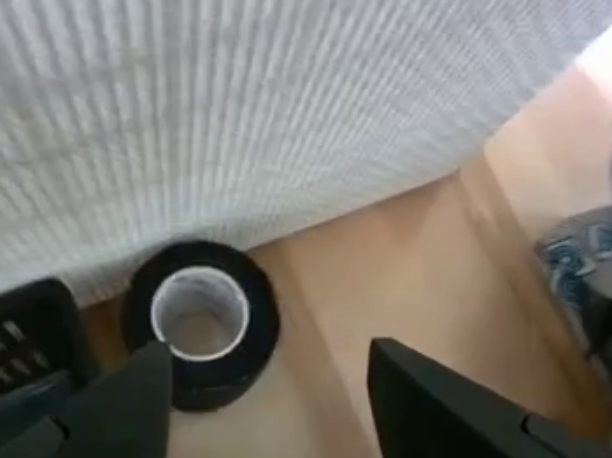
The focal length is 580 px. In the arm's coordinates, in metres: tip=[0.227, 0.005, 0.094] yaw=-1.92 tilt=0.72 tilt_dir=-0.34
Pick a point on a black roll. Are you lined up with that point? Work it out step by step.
Black roll: pixel (183, 278)
Going straight down, the gripper lands at: (262, 435)
Error right in the picture ≈ -0.027 m
Error up in the picture ≈ 0.045 m
Picture right, in the arm's axes = (cos(yaw), sin(yaw)) = (cos(-1.92), sin(-1.92)) = (-0.342, -0.940)
Picture up, in the arm's axes = (-sin(yaw), cos(yaw)) = (0.940, -0.342)
Move = error right · picture right + error up · picture up = -0.027 · (-0.342, -0.940) + 0.045 · (0.940, -0.342) = (0.052, 0.010) m
Target = tip + move = (0.227, 0.005) + (0.052, 0.010) = (0.279, 0.015) m
Distance to move = √(0.052² + 0.010²) = 0.053 m
Lined up (within 0.02 m)? 0.053 ≥ 0.02, so no
